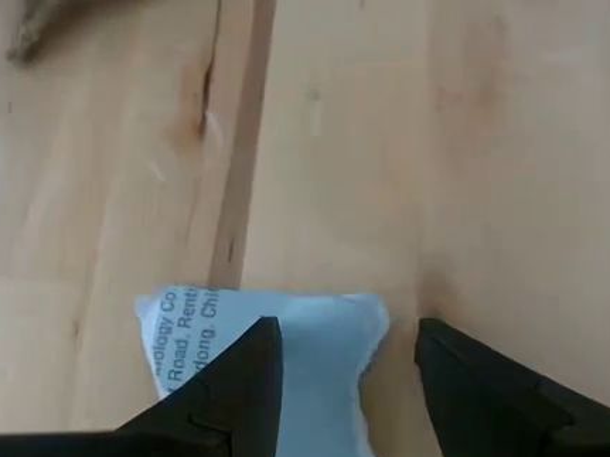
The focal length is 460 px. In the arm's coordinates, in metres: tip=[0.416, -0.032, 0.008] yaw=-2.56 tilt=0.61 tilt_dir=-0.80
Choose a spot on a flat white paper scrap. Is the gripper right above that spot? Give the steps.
Flat white paper scrap: at (313, 371)
Where the gripper would land: (356, 340)
Error right in the image ≈ -0.011 m
Error up in the image ≈ -0.007 m
Image right, in the arm's axes = (cos(yaw), sin(yaw)) = (cos(-2.56), sin(-2.56)) = (-0.836, -0.549)
Image up, in the arm's axes = (-sin(yaw), cos(yaw)) = (0.549, -0.836)
Move = error right × image right + error up × image up = -0.011 × (-0.836, -0.549) + (-0.007) × (0.549, -0.836) = (0.005, 0.012) m
Target = tip + move = (0.416, -0.032) + (0.005, 0.012) = (0.421, -0.020) m
Length of the move = √(0.005² + 0.012²) = 0.013 m
Lined up (within 0.02 m)? 0.013 < 0.02, so yes
